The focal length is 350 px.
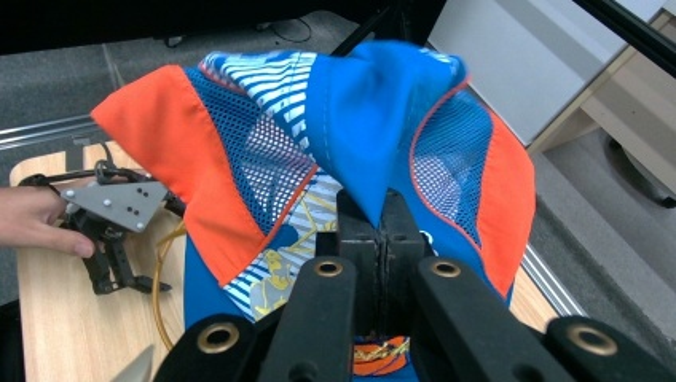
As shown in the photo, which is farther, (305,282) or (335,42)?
(335,42)

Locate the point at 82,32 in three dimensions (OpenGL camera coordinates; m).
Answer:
(-0.905, 0.562, -1.219)

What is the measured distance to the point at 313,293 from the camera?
63mm

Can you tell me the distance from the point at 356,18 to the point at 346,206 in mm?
1817

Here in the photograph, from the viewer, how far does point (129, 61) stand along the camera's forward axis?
142.2 cm

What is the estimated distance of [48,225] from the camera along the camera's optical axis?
33.5cm

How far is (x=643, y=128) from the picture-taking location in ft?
3.640

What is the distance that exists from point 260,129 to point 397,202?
0.057m

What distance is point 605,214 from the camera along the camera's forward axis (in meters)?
1.424

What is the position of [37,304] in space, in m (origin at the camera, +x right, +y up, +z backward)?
(-0.325, -0.124, -0.373)

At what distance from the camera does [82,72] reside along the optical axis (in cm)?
134.6

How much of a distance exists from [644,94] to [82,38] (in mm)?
1905

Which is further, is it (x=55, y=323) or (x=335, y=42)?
(x=335, y=42)

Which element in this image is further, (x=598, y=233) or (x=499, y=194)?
(x=598, y=233)

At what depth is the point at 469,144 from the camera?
0.442 feet

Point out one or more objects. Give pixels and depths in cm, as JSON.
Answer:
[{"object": "cap", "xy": [351, 136], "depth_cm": 9.6}]

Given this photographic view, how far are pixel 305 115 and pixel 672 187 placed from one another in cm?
147.4

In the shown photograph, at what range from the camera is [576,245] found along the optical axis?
1.308m
